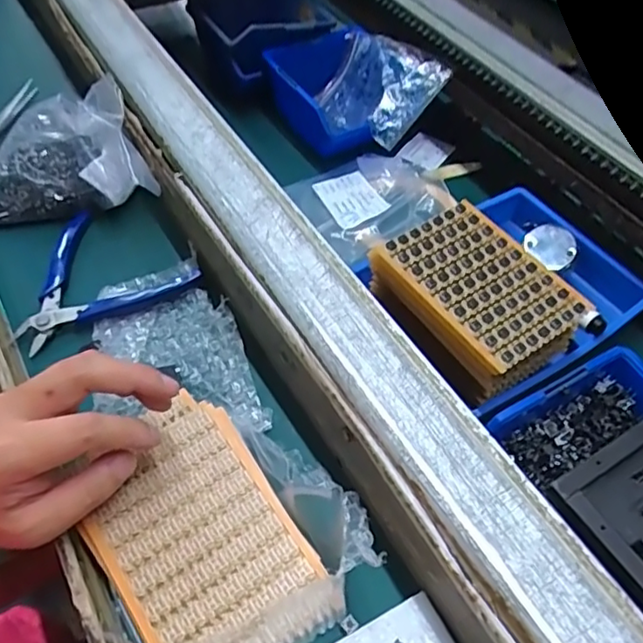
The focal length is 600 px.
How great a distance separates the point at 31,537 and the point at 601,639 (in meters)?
0.248

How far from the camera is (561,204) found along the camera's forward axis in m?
0.588

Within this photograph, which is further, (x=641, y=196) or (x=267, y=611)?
(x=641, y=196)

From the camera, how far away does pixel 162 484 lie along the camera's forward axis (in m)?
0.318

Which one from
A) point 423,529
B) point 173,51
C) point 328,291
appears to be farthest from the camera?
point 173,51

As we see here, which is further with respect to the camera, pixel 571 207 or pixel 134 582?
pixel 571 207

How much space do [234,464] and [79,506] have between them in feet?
0.264

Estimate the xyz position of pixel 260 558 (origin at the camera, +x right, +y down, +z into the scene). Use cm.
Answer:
(-3.1, 11.9, 30.4)

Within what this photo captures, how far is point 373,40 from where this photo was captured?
64.2cm

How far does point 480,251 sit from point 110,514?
287 mm

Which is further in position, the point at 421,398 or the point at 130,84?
the point at 130,84

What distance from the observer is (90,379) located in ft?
0.905

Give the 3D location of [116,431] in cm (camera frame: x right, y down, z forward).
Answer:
(-9.4, 5.0, 27.7)

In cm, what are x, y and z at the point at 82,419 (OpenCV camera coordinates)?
(-10.7, 4.4, 27.1)

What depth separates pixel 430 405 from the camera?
29.9 centimetres

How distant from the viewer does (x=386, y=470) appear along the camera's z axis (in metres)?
0.286

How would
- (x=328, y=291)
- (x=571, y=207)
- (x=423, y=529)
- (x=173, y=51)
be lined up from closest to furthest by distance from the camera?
(x=423, y=529) → (x=328, y=291) → (x=571, y=207) → (x=173, y=51)

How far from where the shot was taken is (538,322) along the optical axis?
1.255 feet

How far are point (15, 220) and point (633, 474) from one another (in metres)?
0.451

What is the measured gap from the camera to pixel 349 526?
0.281 metres

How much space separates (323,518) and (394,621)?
5.8 centimetres

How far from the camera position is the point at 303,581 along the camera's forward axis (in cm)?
30.0

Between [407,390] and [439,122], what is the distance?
0.441 metres
